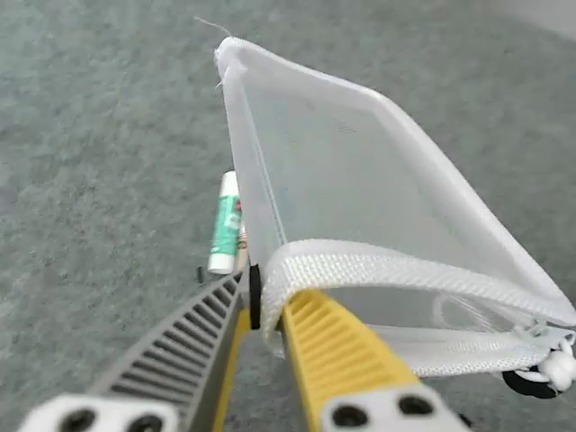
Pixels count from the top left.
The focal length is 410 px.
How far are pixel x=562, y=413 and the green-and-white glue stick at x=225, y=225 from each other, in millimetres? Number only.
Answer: 399
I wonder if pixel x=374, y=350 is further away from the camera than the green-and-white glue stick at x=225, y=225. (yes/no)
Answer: no
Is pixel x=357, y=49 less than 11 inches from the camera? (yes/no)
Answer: no
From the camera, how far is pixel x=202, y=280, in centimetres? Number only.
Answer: 33.5
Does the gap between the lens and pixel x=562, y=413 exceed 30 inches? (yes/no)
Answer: no
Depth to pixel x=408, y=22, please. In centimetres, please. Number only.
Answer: 52.1
